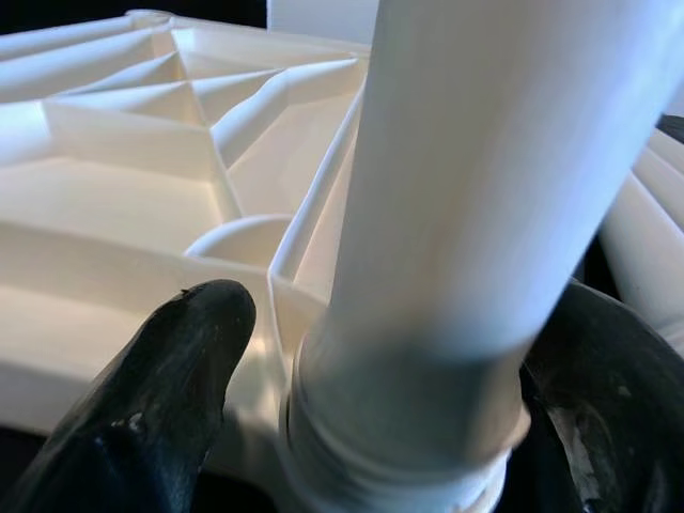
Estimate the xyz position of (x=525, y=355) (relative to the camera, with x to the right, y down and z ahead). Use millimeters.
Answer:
(34, 19, 78)

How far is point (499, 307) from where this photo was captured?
63 millimetres

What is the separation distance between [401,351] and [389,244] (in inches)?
0.69

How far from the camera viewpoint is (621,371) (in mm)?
64

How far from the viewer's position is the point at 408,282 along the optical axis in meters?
0.06

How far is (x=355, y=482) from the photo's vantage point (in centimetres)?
8.6

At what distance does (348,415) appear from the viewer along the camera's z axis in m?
0.08

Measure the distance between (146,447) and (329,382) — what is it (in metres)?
0.03

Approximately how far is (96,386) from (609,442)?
7.7 centimetres

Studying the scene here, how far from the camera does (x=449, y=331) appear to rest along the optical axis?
6.4 cm

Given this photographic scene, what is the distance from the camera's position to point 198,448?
0.236 feet

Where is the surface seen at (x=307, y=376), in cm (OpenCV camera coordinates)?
(-0.7, 2.7, 9.0)

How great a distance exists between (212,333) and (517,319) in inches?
2.00

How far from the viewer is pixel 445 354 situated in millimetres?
67

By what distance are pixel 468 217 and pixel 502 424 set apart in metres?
0.05

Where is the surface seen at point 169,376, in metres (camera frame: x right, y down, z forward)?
(-0.025, 0.019, 0.064)

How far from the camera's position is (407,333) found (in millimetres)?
66
